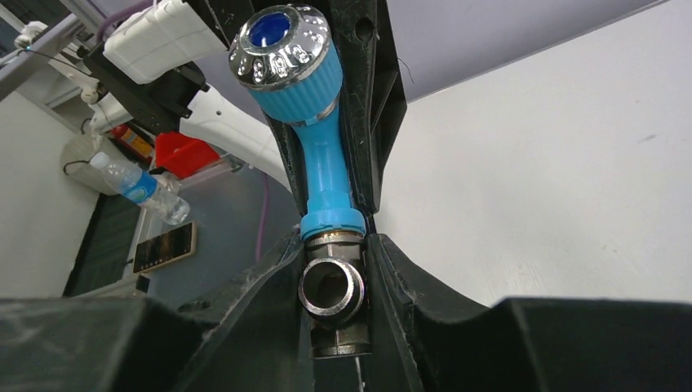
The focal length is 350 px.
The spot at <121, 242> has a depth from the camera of 225.8 cm.
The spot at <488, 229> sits 52.9 cm from the camera.
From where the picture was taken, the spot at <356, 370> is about 48.9 cm away.
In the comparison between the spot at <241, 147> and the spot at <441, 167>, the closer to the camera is the spot at <241, 147>.
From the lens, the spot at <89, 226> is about 240.7 cm away.
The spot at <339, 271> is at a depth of 12.6 cm.
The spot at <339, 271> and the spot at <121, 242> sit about 258.5 cm from each other.
